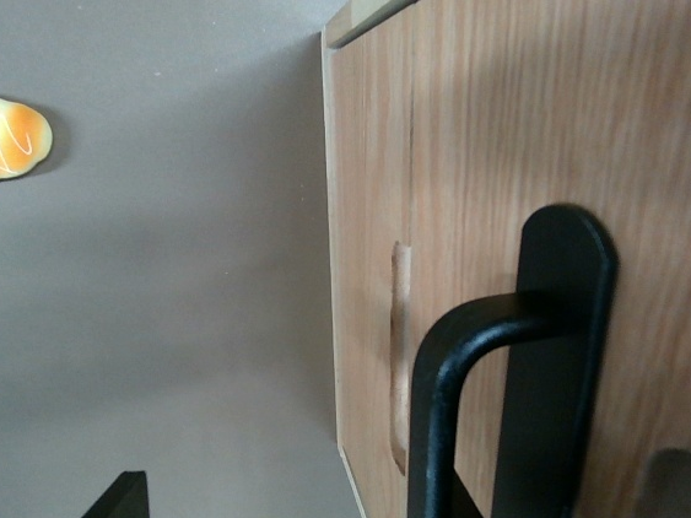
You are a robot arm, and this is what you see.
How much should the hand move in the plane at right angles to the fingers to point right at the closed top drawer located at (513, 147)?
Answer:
Right 6.2 centimetres, up 9.8 centimetres.
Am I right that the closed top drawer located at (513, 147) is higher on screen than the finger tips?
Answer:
Yes.
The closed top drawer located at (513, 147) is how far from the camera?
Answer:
12.3 centimetres.
